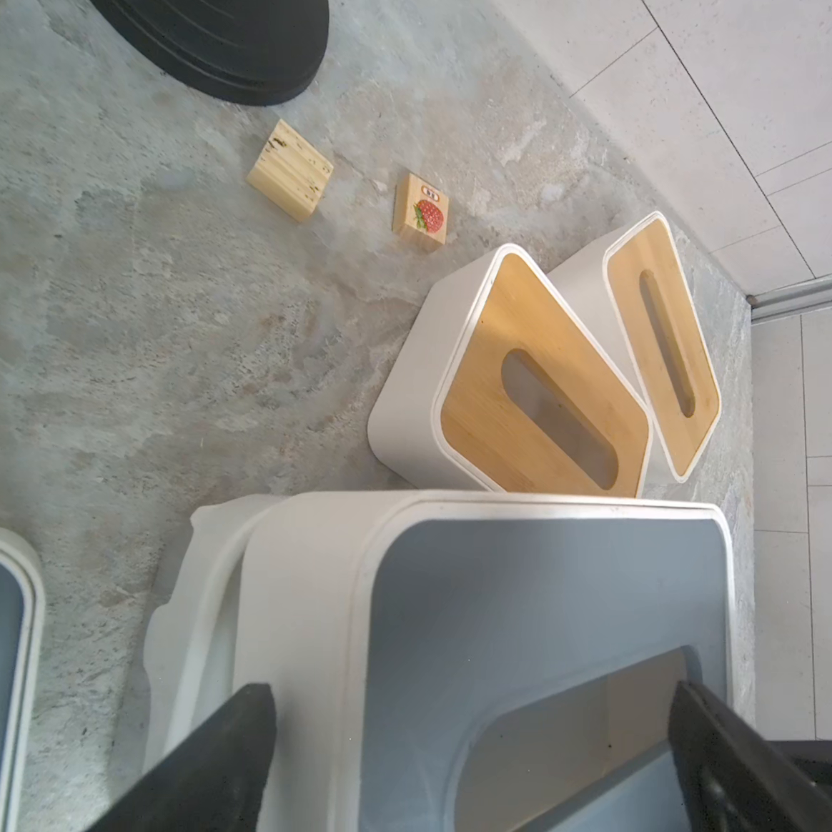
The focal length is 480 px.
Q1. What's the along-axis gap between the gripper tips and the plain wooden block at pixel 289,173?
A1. Roughly 18.7 centimetres ahead of the tips.

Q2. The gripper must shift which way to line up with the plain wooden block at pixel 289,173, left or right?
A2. Left!

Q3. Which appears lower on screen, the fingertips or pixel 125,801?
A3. Pixel 125,801 is lower in the image.

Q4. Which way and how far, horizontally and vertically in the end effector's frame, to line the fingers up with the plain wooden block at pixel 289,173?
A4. It's 8.7 centimetres to the left and 8.6 centimetres up.

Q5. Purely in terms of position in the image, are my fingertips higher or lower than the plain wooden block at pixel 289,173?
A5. The fingertips are lower in the image.

